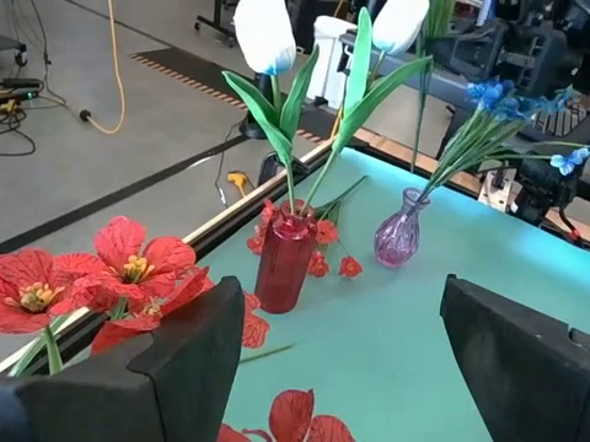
(1) Pushing the purple vase at (396, 244) leftward: does that bring it nearer the image centre?
1: no
2: yes
Solution: 2: yes
(2) Which direction should a lid resting on the purple vase at (396, 244) be shifted in the image to cover the red vase at (289, 237) instead, right or left?
1: left
2: right
Solution: 1: left
